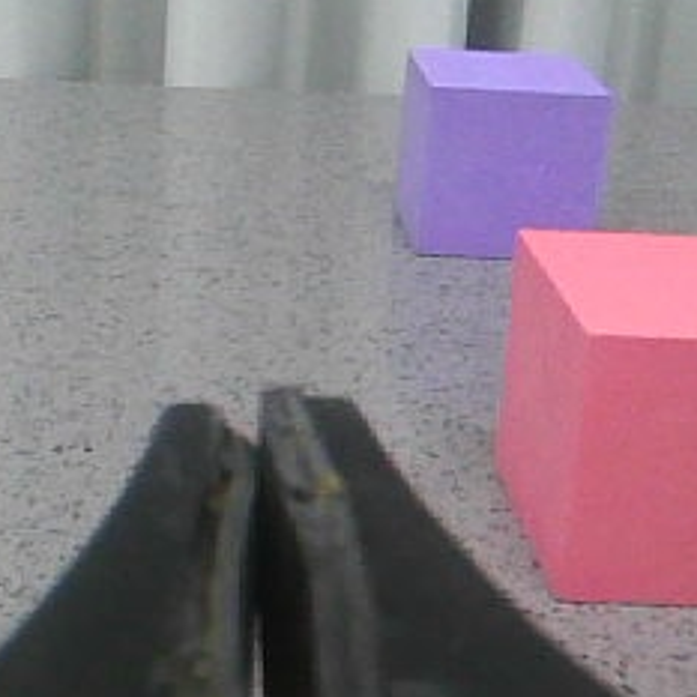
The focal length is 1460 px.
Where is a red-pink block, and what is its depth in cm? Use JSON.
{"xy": [683, 438], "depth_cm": 29.6}
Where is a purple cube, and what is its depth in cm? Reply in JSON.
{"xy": [504, 127], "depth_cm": 49.1}
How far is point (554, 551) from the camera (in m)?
0.309
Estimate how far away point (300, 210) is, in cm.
54.3
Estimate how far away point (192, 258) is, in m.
0.486
